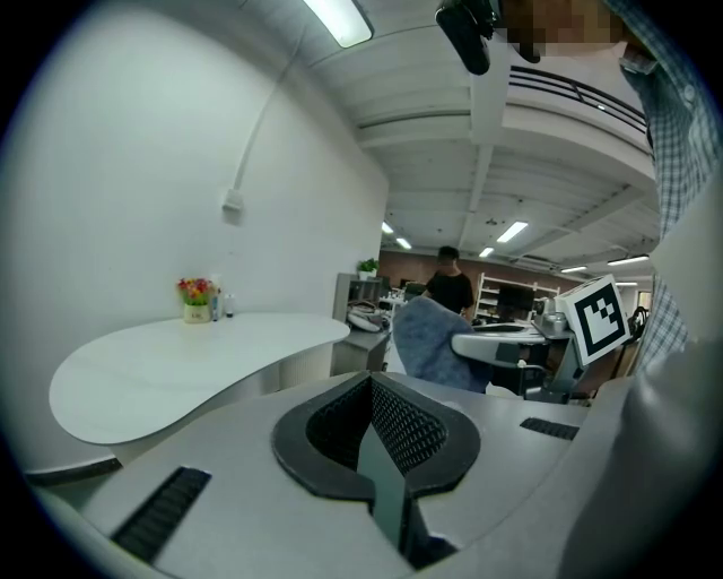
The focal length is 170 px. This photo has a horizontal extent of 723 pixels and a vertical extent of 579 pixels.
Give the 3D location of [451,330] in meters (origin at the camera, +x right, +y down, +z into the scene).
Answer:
(0.101, 0.049, 0.185)

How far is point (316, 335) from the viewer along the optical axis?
0.77 metres

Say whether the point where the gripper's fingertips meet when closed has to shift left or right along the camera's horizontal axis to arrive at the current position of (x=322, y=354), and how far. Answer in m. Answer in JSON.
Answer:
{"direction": "left", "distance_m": 0.233}

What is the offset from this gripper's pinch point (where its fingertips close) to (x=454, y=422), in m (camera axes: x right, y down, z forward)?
(0.028, 0.000, -0.056)

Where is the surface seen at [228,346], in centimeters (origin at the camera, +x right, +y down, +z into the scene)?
(-47.9, 20.2, 49.0)

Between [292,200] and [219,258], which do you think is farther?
[292,200]

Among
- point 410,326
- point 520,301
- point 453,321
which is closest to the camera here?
point 453,321

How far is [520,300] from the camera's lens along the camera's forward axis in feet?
12.98

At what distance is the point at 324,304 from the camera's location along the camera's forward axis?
1.55m

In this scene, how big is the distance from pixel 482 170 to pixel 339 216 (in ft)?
5.54

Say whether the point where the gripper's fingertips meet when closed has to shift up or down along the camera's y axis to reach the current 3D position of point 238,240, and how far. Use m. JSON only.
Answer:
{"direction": "up", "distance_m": 0.315}

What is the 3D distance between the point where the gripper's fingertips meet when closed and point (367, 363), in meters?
1.57

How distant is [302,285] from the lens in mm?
1256

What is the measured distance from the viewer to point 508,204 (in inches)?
85.41

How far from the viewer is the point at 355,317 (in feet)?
5.56

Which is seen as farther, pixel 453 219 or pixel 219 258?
pixel 453 219

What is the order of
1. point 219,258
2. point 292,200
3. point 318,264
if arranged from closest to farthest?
point 219,258, point 292,200, point 318,264

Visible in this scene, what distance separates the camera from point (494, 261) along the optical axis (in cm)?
454.8

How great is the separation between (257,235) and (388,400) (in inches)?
41.87

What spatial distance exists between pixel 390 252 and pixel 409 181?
2.52 metres

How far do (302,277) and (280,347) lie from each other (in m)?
0.75

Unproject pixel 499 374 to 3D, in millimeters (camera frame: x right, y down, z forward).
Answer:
(167, 106, 166)

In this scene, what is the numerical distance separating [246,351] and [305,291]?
2.709 ft

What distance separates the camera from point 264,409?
6.2 cm

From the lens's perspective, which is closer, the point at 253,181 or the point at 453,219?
the point at 253,181

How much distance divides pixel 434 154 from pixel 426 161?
17.7cm

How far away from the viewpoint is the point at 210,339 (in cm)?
49.0
